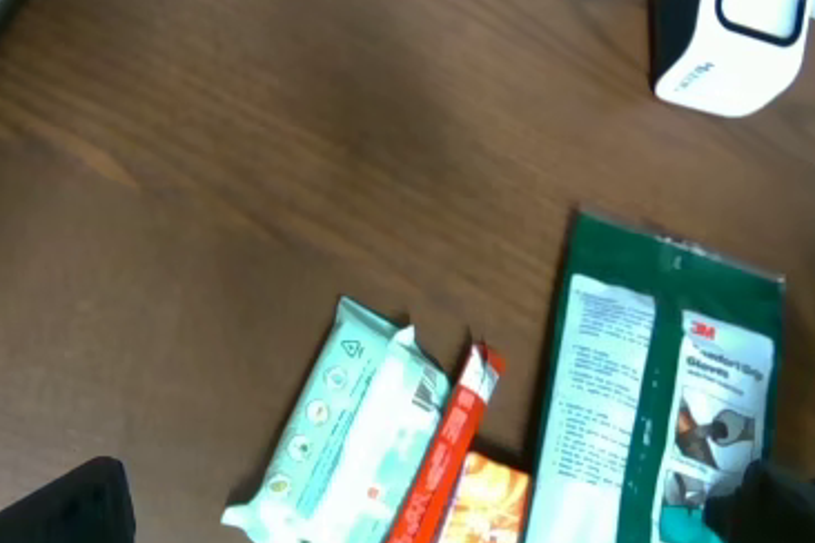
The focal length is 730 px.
Aiming the tool tip at the green packet seen at column 319, row 512 without moving forward requires 49 mm left and 186 mm down.
Depth-wise, along the approach, the green packet seen at column 319, row 512 lies in front of the fingers by 174 mm.
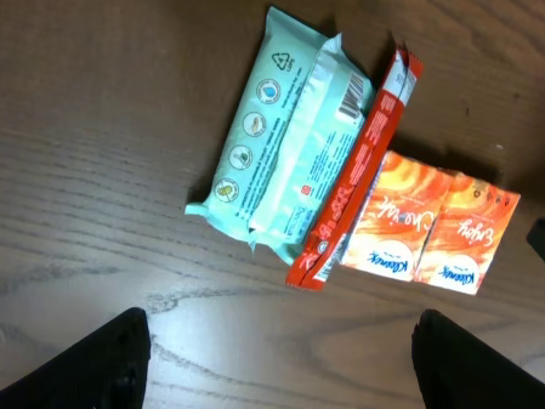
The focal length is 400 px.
Aiming the tool tip at the green packet seen at column 336, row 97 without moving forward requires 32 mm right and 24 mm up.
Depth-wise, along the approach, the green packet seen at column 336, row 97 lies in front of the fingers by 144 mm.
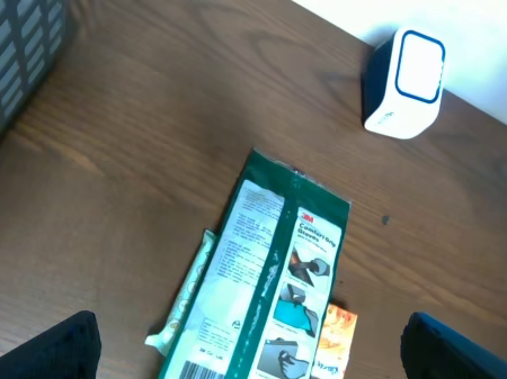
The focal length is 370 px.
Aiming the tool tip at the green packet seen at column 239, row 360 without moving forward requires 8 mm left and 196 mm down.
Depth-wise, along the approach, the green packet seen at column 239, row 360 lies in front of the fingers by 159 mm.
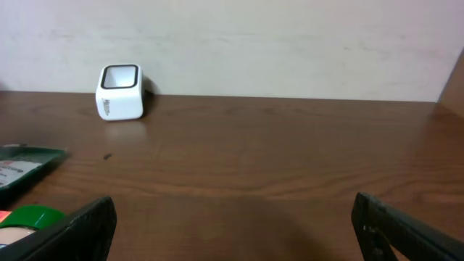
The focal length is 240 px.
Aiming the tool tip at the green lid without moving forward requires 176 mm left and 87 mm down.
Depth-wise, along the approach, the green packet lies in front of the fingers by 225 mm.
